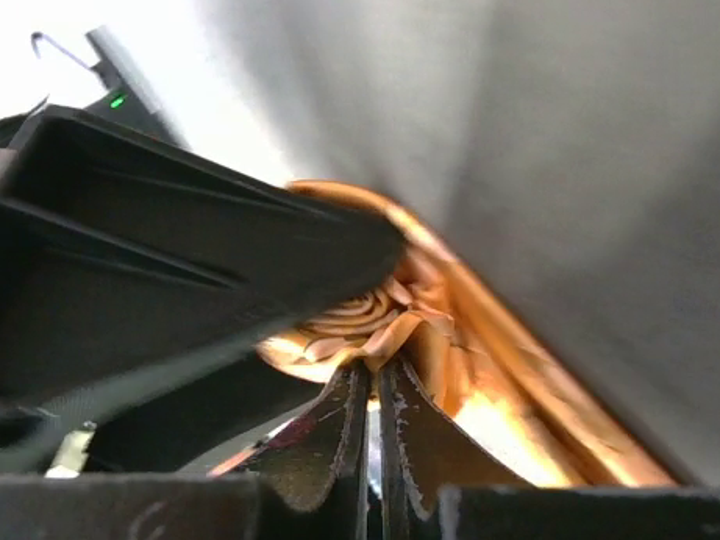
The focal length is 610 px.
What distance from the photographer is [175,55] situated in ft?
0.845

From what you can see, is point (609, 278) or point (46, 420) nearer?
point (609, 278)

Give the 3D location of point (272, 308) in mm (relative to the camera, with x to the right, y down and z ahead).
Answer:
(-17, 8, 122)

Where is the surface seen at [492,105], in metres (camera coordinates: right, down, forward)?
(0.017, -0.021, 0.077)

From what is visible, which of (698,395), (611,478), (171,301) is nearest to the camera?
(698,395)

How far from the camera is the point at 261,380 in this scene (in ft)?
0.550

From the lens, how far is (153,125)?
1.622 ft

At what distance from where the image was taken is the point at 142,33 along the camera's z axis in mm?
299

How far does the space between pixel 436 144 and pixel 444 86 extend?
14 millimetres

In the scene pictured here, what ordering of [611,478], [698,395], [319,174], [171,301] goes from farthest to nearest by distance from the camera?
[319,174] → [171,301] → [611,478] → [698,395]

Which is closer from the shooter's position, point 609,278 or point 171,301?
point 609,278

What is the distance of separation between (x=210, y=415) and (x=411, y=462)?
0.098 m

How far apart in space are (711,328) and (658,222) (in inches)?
0.54

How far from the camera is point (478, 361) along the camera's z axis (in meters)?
0.127

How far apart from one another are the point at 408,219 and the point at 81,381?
0.070m

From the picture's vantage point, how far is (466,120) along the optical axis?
0.280ft

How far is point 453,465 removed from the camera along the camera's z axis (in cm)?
7.9

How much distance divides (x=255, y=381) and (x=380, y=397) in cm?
6.2

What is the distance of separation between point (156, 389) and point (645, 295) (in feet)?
0.304

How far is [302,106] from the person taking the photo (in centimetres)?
14.7

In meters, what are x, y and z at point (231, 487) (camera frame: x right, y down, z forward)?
(-0.007, 0.012, 0.034)

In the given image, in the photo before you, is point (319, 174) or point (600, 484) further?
point (319, 174)

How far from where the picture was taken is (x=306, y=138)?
0.159m
